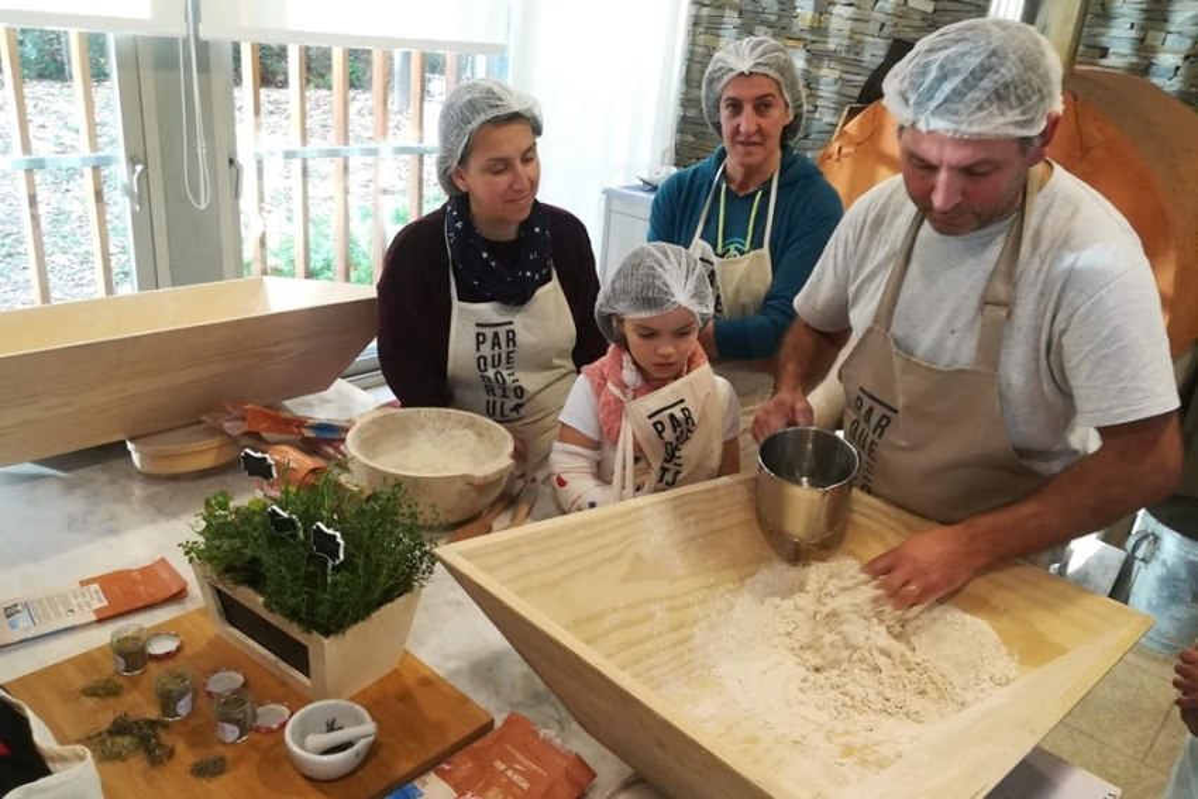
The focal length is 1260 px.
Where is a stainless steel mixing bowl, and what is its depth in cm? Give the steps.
Pixel: (804, 489)
Opposite edges: (792, 562), (812, 427)
Span in pixels = sqrt((812 - 792)**2 + (562 - 427)**2) = 136 px
Actual span ~ 17.8 cm
Depth = focal length * actual span / span in pixels = 1260 * 17.8 / 136 = 164.9 cm
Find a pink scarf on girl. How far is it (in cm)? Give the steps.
Pixel: (625, 383)
Opposite edges: (599, 399), (698, 345)
Span in pixels = sqrt((698 - 599)**2 + (399 - 345)**2) = 113 px
Actual span ~ 16.1 cm
Depth = focal length * actual span / span in pixels = 1260 * 16.1 / 113 = 179.5 cm
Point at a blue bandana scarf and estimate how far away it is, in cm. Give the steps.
Pixel: (489, 265)
Opposite edges: (446, 228), (547, 279)
Span in pixels = sqrt((547 - 446)**2 + (279 - 228)**2) = 113 px
Actual span ~ 18.0 cm
Depth = focal length * actual span / span in pixels = 1260 * 18.0 / 113 = 200.7 cm
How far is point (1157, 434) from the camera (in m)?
1.49
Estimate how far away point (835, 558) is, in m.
1.69
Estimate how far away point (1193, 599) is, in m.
2.61
